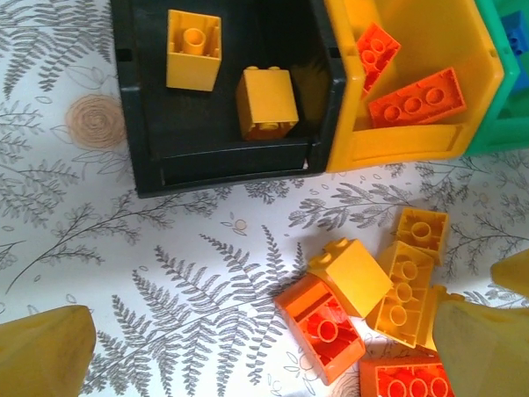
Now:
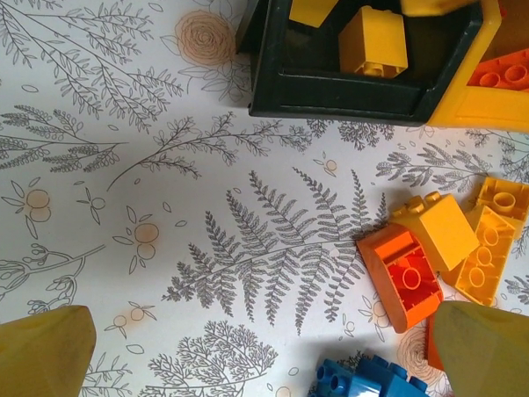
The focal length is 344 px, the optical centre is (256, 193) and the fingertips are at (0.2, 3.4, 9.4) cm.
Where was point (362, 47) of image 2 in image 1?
[249, 110]
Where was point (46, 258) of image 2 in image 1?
out of view
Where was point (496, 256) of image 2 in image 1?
[416, 289]
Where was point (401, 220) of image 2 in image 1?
[314, 271]
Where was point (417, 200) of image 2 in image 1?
[330, 247]
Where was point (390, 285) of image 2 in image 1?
[305, 341]
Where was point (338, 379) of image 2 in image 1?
out of view
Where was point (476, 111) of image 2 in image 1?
[372, 152]
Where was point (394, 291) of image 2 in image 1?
[310, 347]
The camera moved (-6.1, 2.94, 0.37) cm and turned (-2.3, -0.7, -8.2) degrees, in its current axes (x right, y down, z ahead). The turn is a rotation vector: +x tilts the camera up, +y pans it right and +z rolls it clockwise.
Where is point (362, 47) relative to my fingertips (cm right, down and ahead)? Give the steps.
Match in image 1: (249, 110)
Lens distortion: small
Corrected for the turn = (249, 110) rotated by (2.3, 0.7, 8.2) degrees = (266, 95)
Disparity in x = 266 − 362 = -96 px
Pixels from centre = 266 − 256 = 10 px
Depth = (focal length × move right − pixels from centre × move ahead) ÷ disparity = (344 × (-6.1) − 10 × 0.37) ÷ (-96) = (-2098.4 − 3.7) ÷ (-96) = -2102.1 ÷ (-96) = 21.9 cm
Right of the camera = (x − centre x) × depth ÷ focal length = (362 − 256) × 21.9 ÷ 344 = 6.7 cm
Down from the camera = (y − centre y) × depth ÷ focal length = (47 − 193) × 21.9 ÷ 344 = -9.3 cm
From the fingertips = (right, down, depth) − fingertips = (6.7, -9.3, 21.9) − (0.2, 3.4, 9.4) = (6.5, -12.7, 12.5) cm
Is that point where the fingertips would close? no
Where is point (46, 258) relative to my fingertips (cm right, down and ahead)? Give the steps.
Match in image 1: out of view, so can't triangulate
Estimated depth ≈ 17.4 cm
Right of the camera ≈ -10.8 cm
Down from the camera ≈ 3.3 cm
From the fingertips = (right, down, depth) − fingertips = (-10.8, 3.3, 17.4) − (0.2, 3.4, 9.4) = (-11.0, -0.1, 8.0) cm
Is that point where the fingertips would close? no
